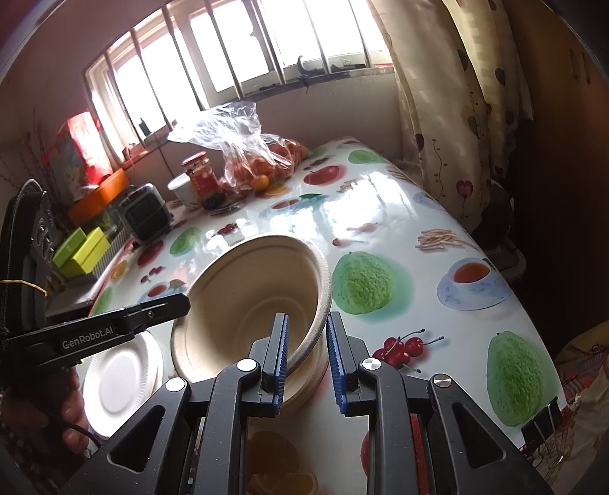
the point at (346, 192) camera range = 40.3 cm
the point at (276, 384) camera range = 7.1 cm
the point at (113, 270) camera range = 48.5 cm
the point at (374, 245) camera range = 28.9 cm
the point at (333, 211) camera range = 37.0 cm
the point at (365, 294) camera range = 24.2 cm
